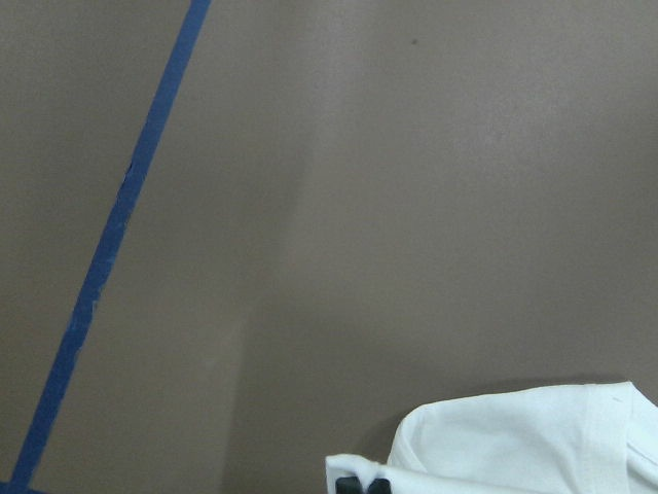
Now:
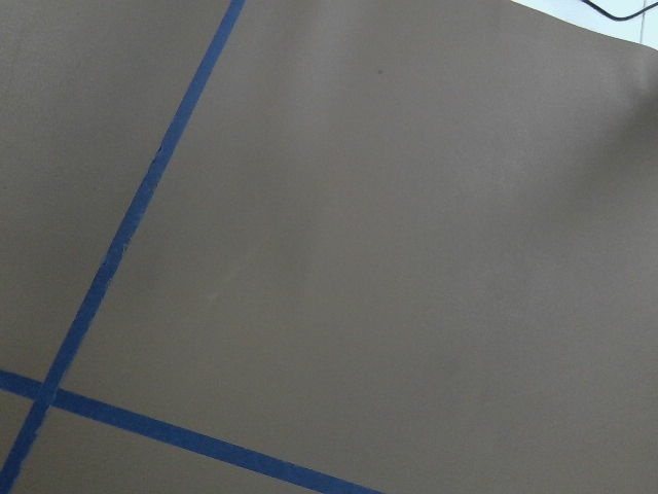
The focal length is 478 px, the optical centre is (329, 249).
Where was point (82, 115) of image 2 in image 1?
[25, 126]
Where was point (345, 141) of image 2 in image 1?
[369, 144]
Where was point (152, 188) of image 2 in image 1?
[124, 223]
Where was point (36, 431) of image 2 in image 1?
out of view
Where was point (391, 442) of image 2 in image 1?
out of view
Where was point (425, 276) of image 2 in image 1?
[469, 319]
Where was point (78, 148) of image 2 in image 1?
[24, 172]
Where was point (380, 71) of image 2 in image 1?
[413, 42]
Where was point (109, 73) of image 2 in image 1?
[55, 63]
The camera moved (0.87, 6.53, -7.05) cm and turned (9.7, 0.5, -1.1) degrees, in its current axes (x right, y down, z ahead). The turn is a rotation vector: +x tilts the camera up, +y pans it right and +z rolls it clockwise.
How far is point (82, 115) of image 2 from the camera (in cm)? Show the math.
Match in image 1: (25, 126)
Lens distortion: small
With the camera's turn undone = (25, 126) rotated by (-9.7, -0.5, 1.1) degrees = (30, 203)
Shift in y = 203 − 115 = 88 px
Pixels from centre = 203 − 249 = -46 px
Depth = (focal length × move down − pixels from centre × move ahead) ÷ shift = (478 × 6.53 − (-46) × (-7.05)) ÷ 88 = (3121.34 − 324.3) ÷ 88 = 2797.04 ÷ 88 = 31.8 cm
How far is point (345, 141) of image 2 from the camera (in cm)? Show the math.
Match in image 1: (369, 144)
Lens distortion: small
With the camera's turn undone = (369, 144) rotated by (-9.7, -0.5, 1.1) degrees = (365, 227)
Shift in y = 227 − 141 = 86 px
Pixels from centre = 227 − 249 = -22 px
Depth = (focal length × move down − pixels from centre × move ahead) ÷ shift = (478 × 6.53 − (-22) × (-7.05)) ÷ 86 = (3121.34 − 155.1) ÷ 86 = 2966.24 ÷ 86 = 34.5 cm
